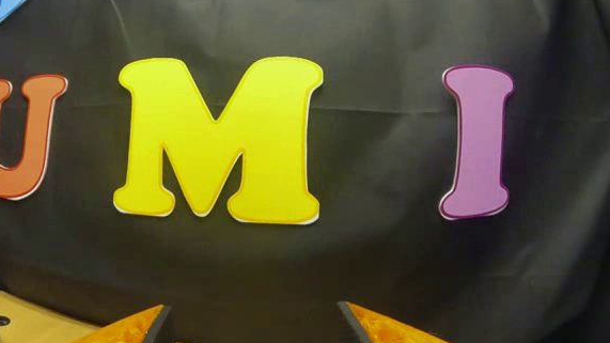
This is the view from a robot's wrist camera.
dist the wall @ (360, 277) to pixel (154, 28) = 63.6cm
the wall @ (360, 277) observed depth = 57.7cm
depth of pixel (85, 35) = 53.0cm
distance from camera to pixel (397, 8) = 56.0cm
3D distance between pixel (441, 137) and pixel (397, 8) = 28.3cm
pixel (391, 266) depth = 57.7cm
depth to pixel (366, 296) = 59.0cm
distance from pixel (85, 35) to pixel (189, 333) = 72.9cm
